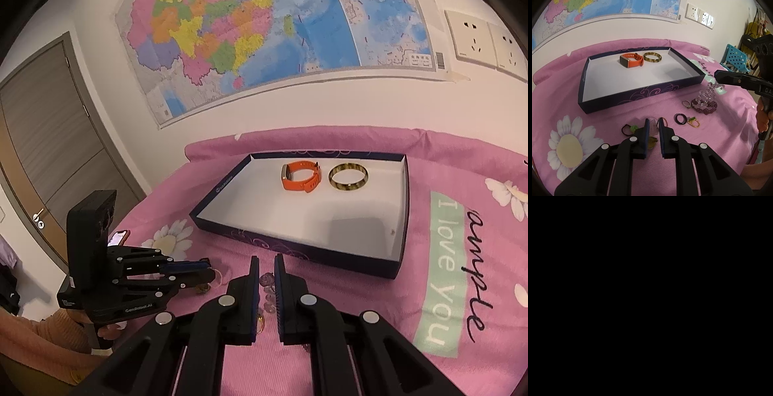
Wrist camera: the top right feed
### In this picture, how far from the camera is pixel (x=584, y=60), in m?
0.224 meters

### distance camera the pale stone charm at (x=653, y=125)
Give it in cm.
12.8 centimeters

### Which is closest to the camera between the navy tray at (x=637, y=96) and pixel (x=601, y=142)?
pixel (x=601, y=142)

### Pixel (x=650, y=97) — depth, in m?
0.180 meters

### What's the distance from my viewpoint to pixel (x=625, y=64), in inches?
9.0 inches

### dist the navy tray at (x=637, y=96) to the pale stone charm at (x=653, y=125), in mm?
61 millimeters

